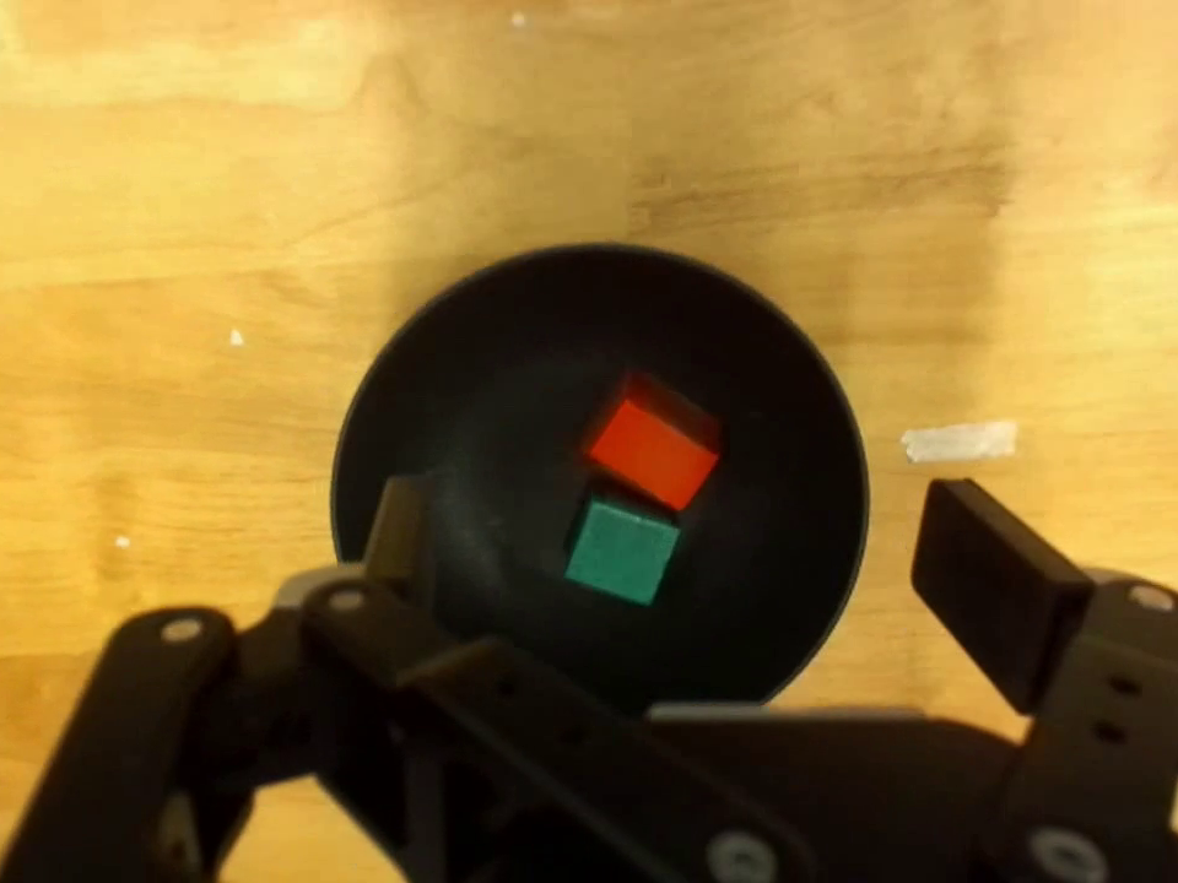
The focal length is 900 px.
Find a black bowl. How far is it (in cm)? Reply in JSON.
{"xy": [784, 491], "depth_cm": 32.5}
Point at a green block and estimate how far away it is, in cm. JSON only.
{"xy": [622, 550], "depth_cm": 32.9}
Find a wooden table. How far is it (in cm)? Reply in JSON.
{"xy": [36, 405], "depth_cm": 36.0}
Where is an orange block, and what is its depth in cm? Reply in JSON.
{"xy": [655, 454], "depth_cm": 31.2}
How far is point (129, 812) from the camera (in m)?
0.079
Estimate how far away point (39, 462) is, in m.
0.365
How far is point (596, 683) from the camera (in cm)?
33.4
